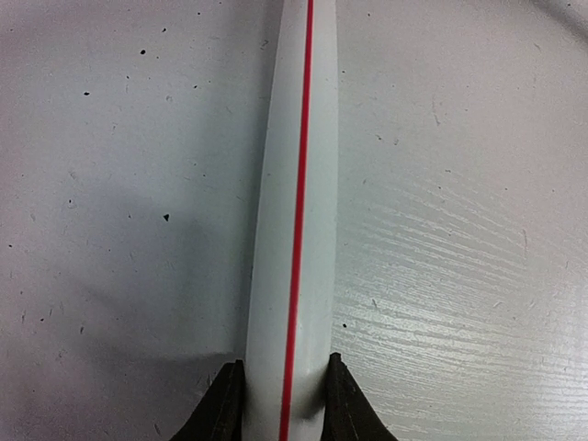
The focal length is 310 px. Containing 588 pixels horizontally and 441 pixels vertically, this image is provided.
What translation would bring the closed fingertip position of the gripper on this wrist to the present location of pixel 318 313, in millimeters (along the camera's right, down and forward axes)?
(10, -20, 4)

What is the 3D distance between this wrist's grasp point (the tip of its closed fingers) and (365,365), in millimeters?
27

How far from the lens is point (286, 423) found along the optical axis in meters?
0.083

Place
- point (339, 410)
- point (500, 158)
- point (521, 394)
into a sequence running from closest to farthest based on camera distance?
point (339, 410)
point (521, 394)
point (500, 158)

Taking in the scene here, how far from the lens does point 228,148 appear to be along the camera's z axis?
0.391ft

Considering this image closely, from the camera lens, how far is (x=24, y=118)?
125 mm

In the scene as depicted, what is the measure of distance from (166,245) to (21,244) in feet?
0.251

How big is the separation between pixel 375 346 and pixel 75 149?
15.0 cm

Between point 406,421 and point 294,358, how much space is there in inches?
2.04

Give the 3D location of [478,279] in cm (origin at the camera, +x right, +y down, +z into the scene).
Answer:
(7.6, 2.6, 10.6)

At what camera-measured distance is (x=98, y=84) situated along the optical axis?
12.9 centimetres

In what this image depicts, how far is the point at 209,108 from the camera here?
0.124 meters

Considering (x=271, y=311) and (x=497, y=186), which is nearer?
(x=271, y=311)

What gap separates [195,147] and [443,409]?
141 millimetres

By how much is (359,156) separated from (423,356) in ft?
0.261

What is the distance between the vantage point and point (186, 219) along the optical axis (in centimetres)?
11.1

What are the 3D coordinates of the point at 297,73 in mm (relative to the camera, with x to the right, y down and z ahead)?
(5, -60, 124)

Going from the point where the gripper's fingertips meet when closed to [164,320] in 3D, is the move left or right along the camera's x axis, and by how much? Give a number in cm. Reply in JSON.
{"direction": "left", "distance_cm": 4.3}

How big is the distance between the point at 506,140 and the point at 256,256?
130mm

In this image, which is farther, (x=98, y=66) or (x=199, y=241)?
(x=98, y=66)

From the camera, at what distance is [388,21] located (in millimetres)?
142

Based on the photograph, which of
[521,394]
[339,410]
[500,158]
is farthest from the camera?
[500,158]

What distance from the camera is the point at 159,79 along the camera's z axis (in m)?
0.129

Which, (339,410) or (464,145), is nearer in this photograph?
(339,410)

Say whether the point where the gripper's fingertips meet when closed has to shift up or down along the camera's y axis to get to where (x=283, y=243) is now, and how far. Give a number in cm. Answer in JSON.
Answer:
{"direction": "up", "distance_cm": 4.2}

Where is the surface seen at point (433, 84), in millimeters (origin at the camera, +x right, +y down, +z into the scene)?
(71, -63, 131)

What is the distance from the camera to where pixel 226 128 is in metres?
0.122
